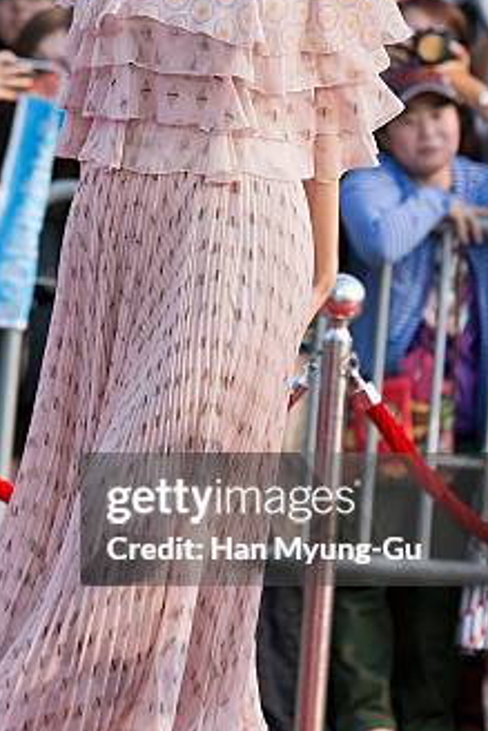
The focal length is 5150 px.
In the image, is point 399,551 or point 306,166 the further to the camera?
point 399,551

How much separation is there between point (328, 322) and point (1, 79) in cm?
225

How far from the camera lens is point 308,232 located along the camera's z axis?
932cm

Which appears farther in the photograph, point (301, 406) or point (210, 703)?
point (301, 406)

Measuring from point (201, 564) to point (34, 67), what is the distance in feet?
19.0

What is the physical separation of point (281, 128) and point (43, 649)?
1.04m

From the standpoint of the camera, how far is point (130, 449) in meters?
8.98

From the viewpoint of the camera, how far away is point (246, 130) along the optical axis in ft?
29.9

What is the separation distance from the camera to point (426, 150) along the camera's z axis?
47.3 ft

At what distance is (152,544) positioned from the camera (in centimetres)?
905

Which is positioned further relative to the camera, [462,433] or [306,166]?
[462,433]

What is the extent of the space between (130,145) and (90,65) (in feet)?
0.54

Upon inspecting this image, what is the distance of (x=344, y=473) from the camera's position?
1386 centimetres

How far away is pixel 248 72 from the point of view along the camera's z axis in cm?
901

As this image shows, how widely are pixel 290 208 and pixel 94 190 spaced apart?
354mm

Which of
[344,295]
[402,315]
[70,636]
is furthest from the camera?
[402,315]

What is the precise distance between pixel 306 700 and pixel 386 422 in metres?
0.75

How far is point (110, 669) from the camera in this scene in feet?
29.4

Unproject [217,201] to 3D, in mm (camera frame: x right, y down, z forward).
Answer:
(-47, -290, 9124)

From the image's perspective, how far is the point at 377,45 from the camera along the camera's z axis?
9354 mm

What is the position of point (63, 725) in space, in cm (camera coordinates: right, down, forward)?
(-31, 62, 892)

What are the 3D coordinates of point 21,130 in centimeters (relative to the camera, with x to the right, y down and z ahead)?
(-62, -65, 1431)

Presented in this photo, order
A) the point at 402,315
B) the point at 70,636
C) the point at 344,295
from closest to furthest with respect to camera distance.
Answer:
1. the point at 70,636
2. the point at 344,295
3. the point at 402,315
